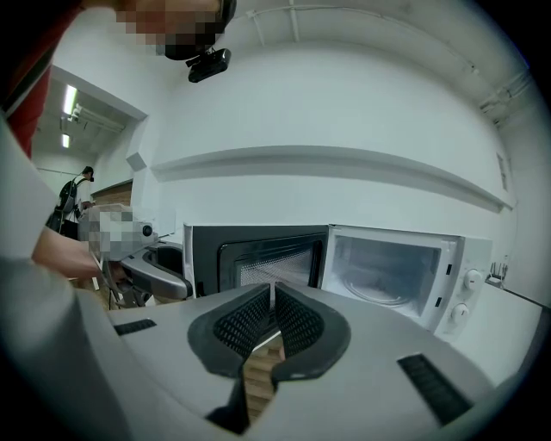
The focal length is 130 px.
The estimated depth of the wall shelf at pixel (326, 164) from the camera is 0.860 m.
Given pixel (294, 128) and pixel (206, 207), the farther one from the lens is pixel (206, 207).
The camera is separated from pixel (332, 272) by 0.375 m.
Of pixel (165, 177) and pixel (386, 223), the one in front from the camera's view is pixel (386, 223).
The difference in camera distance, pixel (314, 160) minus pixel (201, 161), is -0.155 m.
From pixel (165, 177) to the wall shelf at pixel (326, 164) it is 1.649 m.
